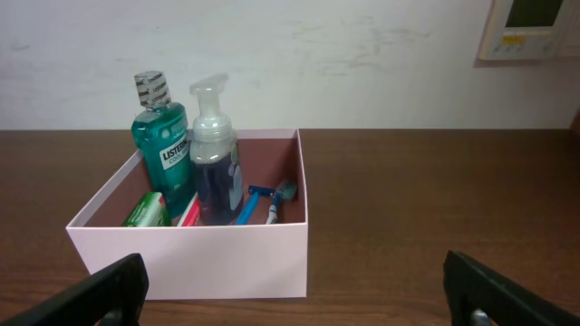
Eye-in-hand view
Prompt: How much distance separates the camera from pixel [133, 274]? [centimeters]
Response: I'd estimate 9 centimetres.

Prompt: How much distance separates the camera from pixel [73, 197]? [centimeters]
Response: I'd estimate 42 centimetres.

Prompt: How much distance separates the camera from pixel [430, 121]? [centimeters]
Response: I'd estimate 61 centimetres.

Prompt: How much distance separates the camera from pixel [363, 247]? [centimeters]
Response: I'd estimate 33 centimetres.

